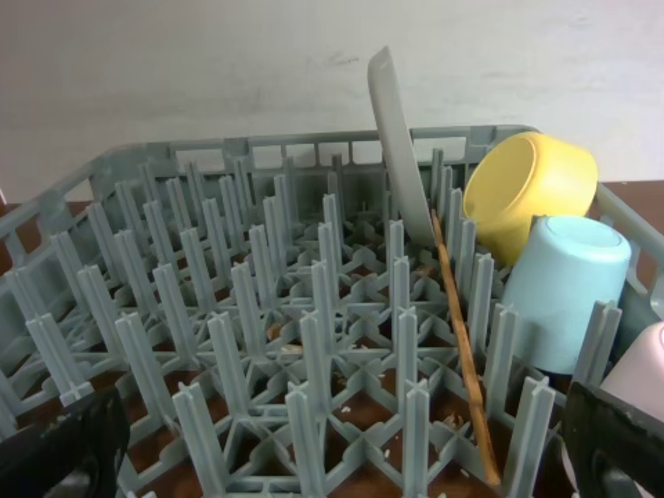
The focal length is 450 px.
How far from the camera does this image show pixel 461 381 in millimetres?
292

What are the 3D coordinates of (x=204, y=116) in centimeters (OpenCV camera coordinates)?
(-16.8, -17.5, 59.9)

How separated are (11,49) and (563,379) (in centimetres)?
71.6

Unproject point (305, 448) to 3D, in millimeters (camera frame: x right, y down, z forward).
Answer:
(-13, 96, 215)

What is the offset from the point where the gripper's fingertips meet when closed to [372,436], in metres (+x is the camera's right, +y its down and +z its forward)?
(0.021, 0.075, 0.164)

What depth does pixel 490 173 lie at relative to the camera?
1.284 ft

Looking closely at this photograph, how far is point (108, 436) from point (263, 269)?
28.0cm

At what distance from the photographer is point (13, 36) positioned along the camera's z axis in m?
0.572

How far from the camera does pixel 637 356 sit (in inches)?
7.45

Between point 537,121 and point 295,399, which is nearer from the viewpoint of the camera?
point 295,399

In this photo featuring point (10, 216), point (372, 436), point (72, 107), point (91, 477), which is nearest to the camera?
point (91, 477)

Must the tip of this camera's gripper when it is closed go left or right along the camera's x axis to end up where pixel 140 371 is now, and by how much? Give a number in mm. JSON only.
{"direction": "left", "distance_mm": 117}

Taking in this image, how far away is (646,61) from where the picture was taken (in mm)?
513

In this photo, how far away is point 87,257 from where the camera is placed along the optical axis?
467mm

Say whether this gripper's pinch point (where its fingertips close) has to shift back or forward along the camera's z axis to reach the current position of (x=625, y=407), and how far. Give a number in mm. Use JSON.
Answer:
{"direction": "back", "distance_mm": 19}

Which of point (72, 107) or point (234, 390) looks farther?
point (72, 107)

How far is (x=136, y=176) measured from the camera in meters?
0.549

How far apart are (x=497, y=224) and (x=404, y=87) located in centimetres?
27.1

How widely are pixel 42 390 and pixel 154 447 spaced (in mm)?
105

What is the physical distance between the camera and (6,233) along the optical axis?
37.4cm

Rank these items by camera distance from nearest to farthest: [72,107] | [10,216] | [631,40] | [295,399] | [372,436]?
[295,399] → [372,436] → [10,216] → [631,40] → [72,107]

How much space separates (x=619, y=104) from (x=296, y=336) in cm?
49.3

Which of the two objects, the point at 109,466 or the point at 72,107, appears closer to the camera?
the point at 109,466

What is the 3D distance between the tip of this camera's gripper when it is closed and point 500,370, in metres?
0.189

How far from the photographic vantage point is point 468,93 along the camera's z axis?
1.807 ft

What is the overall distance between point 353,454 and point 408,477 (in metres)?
0.045

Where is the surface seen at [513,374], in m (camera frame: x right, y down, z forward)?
(0.122, 0.084, 0.295)
